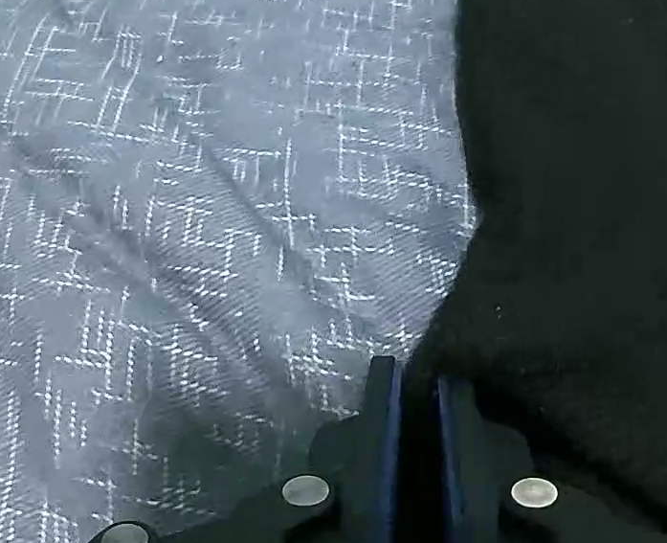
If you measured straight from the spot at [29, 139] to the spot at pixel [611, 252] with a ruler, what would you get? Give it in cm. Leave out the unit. 16.1
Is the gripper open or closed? The gripper is slightly open, with a narrow gap between its fingers.
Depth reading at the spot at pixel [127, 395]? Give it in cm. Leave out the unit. 12.6
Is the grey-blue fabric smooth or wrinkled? It is slightly wrinkled, with some soft creases.
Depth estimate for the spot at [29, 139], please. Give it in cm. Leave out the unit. 15.1
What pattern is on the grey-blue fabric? White, stitch-like crosshatched lines
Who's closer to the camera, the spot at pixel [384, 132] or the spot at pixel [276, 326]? spot at pixel [276, 326]
